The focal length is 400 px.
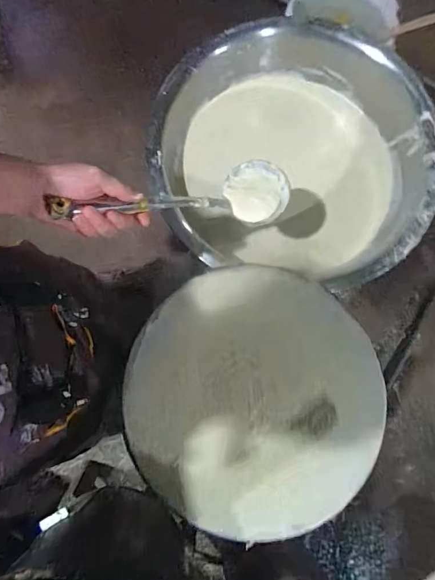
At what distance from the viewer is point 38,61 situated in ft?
5.467

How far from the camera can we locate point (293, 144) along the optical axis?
87.5 centimetres

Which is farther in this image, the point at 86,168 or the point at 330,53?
the point at 330,53

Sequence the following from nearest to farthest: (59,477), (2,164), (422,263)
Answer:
(2,164)
(59,477)
(422,263)

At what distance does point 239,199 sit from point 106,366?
0.371 metres

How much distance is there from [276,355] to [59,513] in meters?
0.629

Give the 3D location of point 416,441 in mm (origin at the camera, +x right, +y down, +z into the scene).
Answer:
(781, 598, 1590)

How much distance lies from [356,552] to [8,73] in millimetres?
2215

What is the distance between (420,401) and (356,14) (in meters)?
1.417

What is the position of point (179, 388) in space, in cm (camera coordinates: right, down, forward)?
(-5.9, 15.0, 60.5)

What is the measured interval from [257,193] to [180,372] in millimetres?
295

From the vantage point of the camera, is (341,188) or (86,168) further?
(341,188)

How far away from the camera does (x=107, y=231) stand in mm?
428

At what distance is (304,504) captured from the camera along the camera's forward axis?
22.72 inches

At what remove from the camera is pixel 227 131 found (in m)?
0.869

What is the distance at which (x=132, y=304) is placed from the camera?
739 mm

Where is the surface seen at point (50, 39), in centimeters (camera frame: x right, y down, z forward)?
(-72.6, -108.6, 169.1)

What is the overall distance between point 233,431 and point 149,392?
13.9cm

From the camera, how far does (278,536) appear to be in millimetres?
569

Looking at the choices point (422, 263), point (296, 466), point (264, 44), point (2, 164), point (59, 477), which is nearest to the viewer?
point (2, 164)

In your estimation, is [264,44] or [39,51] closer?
[264,44]

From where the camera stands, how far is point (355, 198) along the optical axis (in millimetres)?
851

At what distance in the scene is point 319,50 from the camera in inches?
33.16
